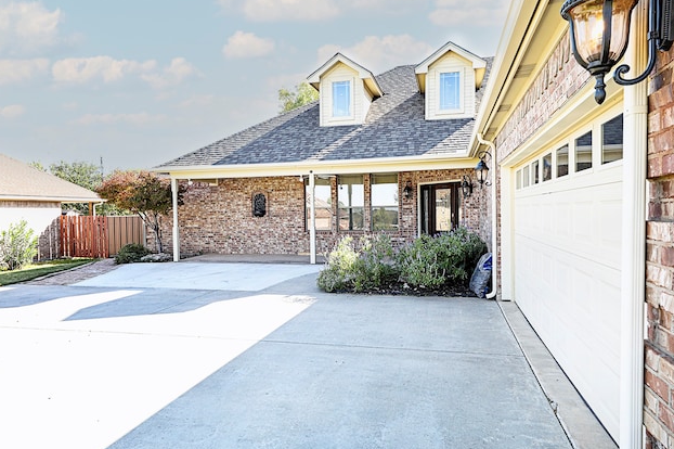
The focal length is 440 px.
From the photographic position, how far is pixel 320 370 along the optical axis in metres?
4.33

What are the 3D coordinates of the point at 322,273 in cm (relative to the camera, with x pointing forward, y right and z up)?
(871, -29, -98)

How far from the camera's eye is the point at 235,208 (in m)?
14.9

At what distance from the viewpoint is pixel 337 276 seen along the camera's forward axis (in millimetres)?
8425

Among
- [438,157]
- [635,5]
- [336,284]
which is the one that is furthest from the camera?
[438,157]

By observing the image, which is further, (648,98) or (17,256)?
(17,256)

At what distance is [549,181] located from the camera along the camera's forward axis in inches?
177

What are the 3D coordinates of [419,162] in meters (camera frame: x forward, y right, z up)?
(11.47, 2.18, 1.64)

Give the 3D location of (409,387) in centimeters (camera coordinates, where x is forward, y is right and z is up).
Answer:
(388, 64, -145)

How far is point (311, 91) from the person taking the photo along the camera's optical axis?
2400 cm

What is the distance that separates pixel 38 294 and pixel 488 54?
15.9 meters

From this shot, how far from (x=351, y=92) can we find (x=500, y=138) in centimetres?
766

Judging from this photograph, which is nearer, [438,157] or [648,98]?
[648,98]

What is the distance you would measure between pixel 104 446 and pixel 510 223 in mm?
5940

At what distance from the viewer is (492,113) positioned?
5.98 m

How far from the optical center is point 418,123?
1324cm

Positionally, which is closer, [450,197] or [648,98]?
[648,98]

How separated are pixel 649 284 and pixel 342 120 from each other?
41.3ft

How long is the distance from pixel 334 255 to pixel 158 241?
8.35m

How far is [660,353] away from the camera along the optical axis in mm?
1840

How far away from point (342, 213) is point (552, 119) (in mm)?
10543

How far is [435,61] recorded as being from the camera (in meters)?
13.2

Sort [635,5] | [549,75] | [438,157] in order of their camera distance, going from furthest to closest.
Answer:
[438,157]
[549,75]
[635,5]
